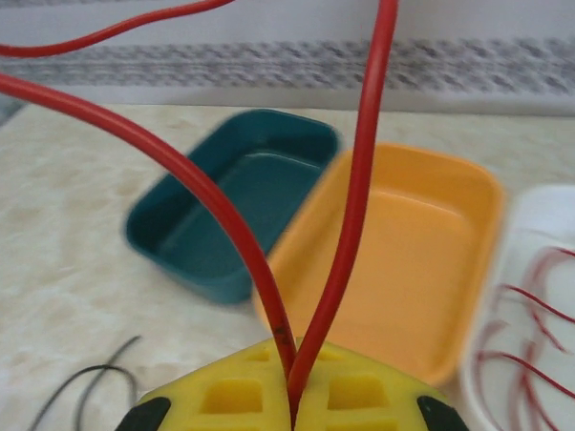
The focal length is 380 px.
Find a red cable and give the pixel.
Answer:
[356, 220]

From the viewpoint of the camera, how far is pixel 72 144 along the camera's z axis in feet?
2.004

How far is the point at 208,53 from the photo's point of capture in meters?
0.559

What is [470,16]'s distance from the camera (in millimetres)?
437

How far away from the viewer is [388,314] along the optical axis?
0.344m

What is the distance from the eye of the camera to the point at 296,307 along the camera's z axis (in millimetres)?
359

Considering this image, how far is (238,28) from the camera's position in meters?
0.518

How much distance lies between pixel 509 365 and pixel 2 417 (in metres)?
0.440

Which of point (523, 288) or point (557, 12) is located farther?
point (557, 12)

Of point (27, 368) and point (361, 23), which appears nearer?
point (27, 368)

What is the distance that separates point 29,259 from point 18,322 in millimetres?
89

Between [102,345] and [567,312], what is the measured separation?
430mm

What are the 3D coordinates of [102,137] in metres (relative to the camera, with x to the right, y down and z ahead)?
(-0.303, -0.128, 0.611)

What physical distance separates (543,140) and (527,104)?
0.058m

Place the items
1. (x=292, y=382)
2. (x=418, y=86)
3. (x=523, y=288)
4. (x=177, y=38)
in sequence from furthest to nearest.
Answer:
(x=177, y=38)
(x=418, y=86)
(x=523, y=288)
(x=292, y=382)

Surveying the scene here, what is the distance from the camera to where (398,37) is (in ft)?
1.558

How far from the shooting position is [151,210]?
1.346 feet

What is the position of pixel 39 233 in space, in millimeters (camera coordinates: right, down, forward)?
(-323, 23, 483)
